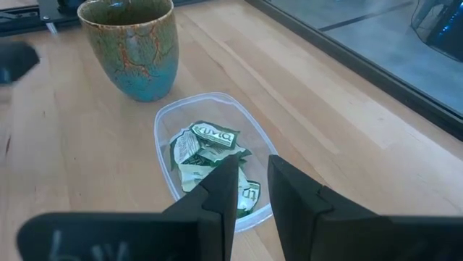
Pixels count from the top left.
the green packet @ (219, 136) end-to-end length: 5.3 cm
the green packet @ (219, 136) range from camera: 25.7 cm
